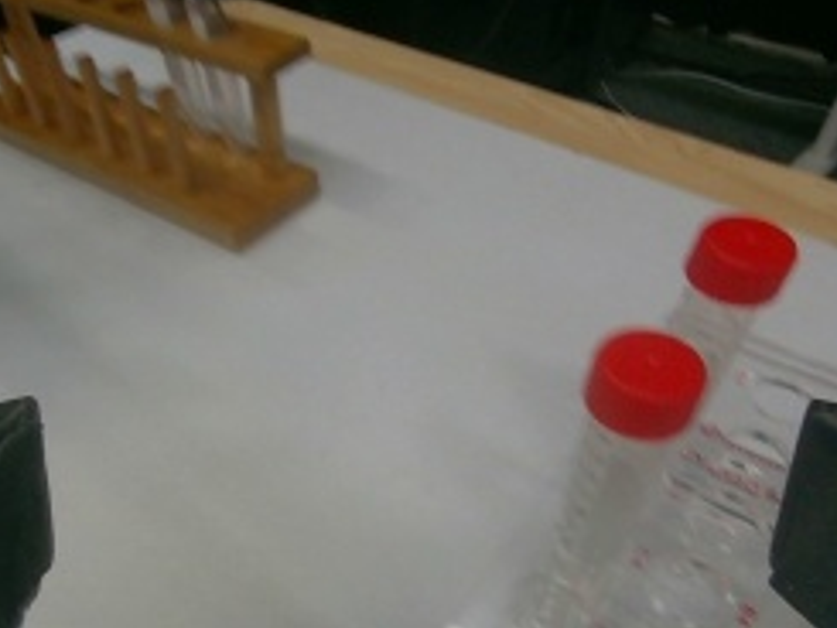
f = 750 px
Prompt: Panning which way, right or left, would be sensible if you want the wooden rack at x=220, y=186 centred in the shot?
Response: left

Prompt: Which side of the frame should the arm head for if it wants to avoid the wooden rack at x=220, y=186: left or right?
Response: right

